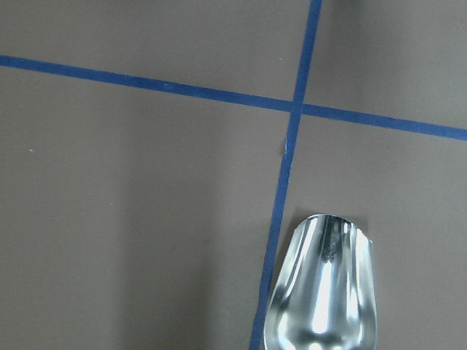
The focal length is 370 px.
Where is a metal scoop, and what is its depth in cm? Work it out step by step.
Position in the image: (320, 316)
Edge pixels: (274, 289), (373, 289)
Span in the image = 373 − 274 = 99 px
Physical span ≈ 8.9 cm
Distance from the camera = focal length × physical span ÷ span in the image = 370 × 8.9 ÷ 99 = 33.3 cm
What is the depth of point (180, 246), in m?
0.358
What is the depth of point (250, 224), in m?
0.355
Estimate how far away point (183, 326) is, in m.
0.364
